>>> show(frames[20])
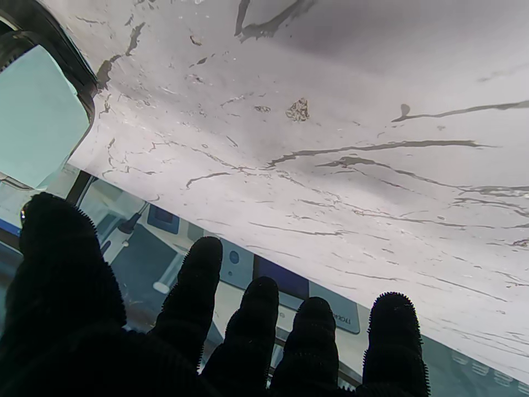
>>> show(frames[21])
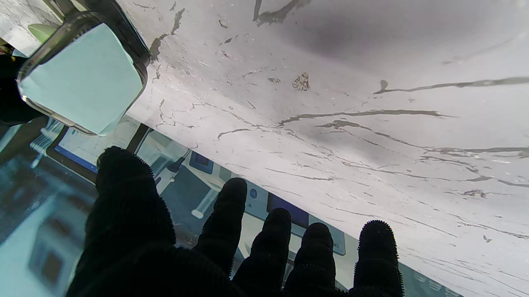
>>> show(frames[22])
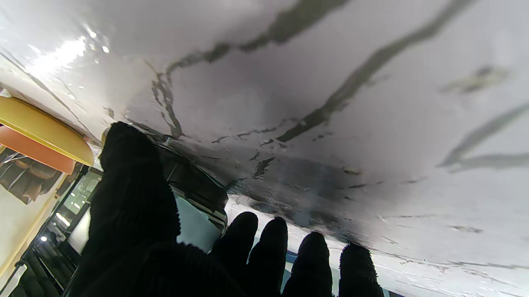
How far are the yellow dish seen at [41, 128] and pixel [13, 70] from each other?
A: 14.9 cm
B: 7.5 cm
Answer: B
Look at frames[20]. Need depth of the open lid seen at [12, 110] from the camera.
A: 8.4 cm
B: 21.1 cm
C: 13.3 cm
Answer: C
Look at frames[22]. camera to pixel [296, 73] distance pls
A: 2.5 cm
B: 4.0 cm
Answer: B
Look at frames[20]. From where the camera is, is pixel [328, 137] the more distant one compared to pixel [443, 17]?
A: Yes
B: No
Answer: A
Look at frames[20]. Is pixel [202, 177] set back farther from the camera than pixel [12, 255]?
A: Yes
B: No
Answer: B
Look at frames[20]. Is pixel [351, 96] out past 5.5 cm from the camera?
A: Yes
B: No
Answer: A
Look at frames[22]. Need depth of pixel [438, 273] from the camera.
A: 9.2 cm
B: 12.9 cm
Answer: B
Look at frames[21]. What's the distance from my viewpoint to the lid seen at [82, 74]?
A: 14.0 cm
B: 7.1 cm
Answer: A
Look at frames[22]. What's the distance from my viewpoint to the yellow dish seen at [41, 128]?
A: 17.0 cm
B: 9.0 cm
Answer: A
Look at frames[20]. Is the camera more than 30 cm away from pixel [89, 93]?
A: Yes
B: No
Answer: B
